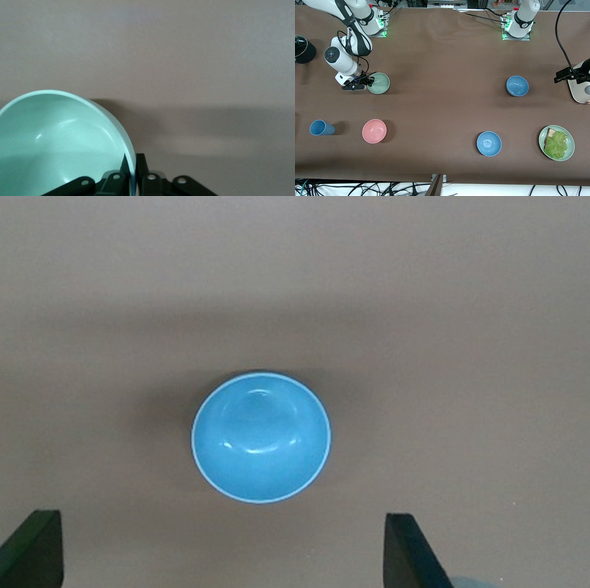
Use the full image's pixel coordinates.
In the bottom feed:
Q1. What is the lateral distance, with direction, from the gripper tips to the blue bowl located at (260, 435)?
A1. 1.0 cm to the right

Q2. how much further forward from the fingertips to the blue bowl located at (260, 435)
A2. 40.6 cm

